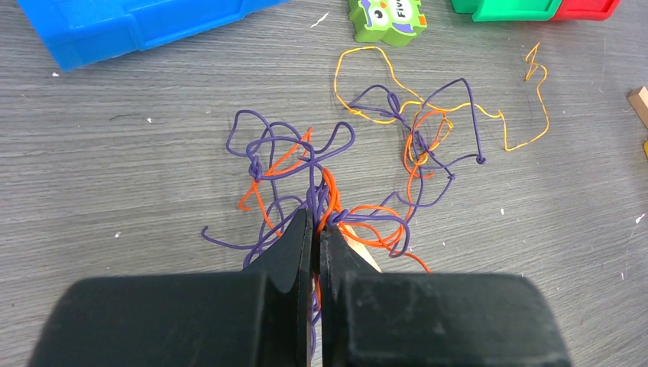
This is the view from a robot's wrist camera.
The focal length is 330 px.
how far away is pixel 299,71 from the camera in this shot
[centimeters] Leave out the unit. 25.7
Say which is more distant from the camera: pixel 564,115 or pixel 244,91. pixel 564,115
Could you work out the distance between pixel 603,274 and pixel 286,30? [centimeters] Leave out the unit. 40.5
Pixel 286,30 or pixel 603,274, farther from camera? pixel 603,274
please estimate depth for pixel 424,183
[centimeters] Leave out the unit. 28.3
